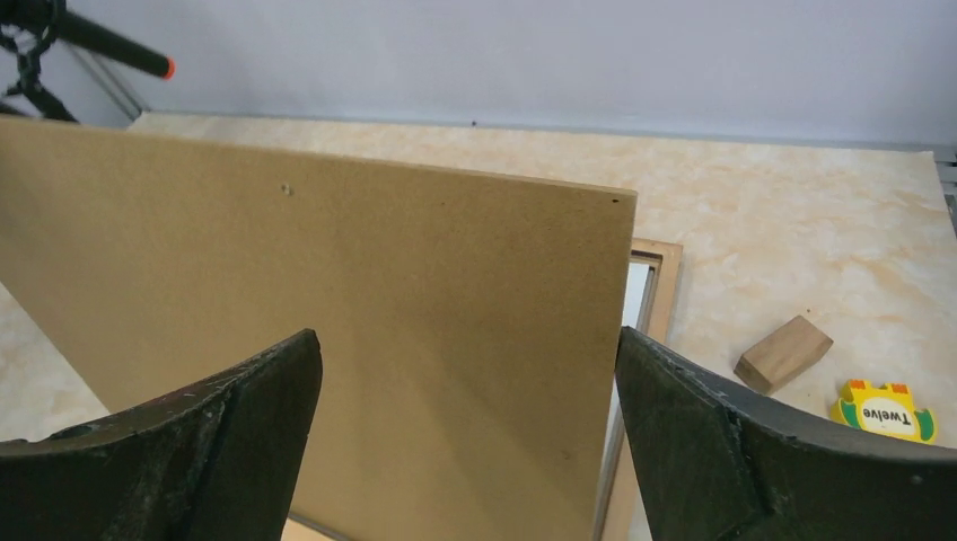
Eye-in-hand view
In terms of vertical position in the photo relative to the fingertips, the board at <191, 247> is further up.
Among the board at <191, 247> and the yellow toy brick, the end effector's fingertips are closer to the board.
